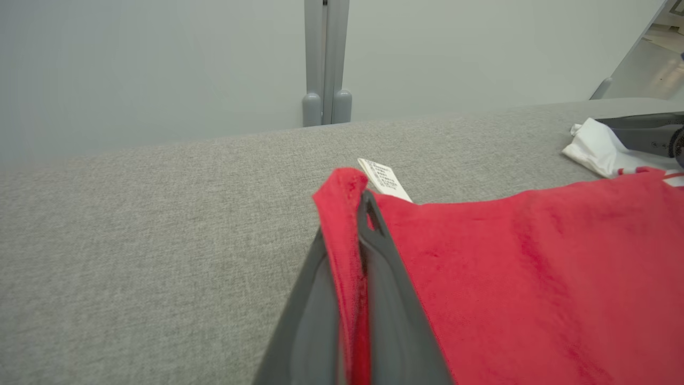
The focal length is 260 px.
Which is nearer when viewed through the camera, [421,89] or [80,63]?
[80,63]

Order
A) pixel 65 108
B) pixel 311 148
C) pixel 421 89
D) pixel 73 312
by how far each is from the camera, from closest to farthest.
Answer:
pixel 73 312 → pixel 311 148 → pixel 65 108 → pixel 421 89

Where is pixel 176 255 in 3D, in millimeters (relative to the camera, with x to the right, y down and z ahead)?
(-83, 36, 129)

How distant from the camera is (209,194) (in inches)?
6.34

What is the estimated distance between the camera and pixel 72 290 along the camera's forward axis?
11.3cm

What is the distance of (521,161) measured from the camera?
0.680ft

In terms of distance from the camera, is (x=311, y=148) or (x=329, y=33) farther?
(x=329, y=33)

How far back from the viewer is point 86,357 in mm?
95

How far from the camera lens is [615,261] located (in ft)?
0.441

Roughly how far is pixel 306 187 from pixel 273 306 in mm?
76

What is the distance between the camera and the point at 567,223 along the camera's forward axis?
149 mm

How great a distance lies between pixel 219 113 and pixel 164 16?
0.172 meters

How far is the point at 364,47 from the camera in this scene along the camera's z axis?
0.507 meters

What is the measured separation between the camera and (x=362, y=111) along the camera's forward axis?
23.96 inches

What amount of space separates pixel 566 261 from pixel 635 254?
0.157 feet

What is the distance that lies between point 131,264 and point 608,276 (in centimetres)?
24.0

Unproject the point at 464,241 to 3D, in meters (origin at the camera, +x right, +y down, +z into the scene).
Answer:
(0.065, 0.031, 0.140)
